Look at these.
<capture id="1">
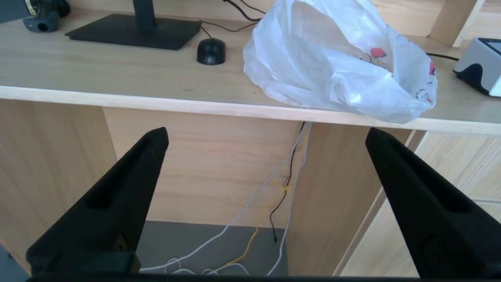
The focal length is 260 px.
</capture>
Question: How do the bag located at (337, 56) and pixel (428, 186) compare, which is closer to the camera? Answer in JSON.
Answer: {"value": "pixel (428, 186)"}

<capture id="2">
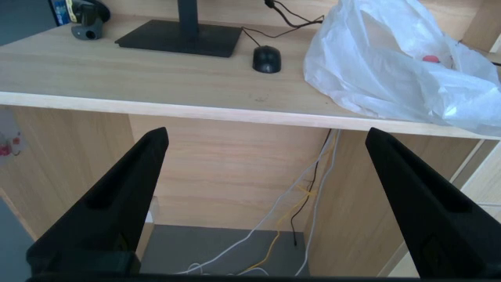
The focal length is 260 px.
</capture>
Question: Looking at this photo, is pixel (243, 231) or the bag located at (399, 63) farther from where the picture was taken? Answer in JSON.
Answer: {"value": "pixel (243, 231)"}

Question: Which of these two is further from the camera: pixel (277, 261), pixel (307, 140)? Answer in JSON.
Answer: {"value": "pixel (277, 261)"}

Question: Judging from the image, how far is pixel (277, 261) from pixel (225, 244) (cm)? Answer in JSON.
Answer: {"value_cm": 24.5}

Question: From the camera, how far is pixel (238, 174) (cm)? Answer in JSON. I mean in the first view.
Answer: {"value_cm": 106.7}

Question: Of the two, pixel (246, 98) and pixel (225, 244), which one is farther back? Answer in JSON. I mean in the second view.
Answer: {"value": "pixel (225, 244)"}

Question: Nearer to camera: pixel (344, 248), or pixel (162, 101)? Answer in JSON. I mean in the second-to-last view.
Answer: {"value": "pixel (162, 101)"}

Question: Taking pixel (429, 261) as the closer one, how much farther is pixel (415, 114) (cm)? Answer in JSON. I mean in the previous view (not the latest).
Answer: {"value_cm": 18.3}

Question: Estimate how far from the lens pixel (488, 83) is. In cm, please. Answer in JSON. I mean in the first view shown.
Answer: {"value_cm": 42.0}

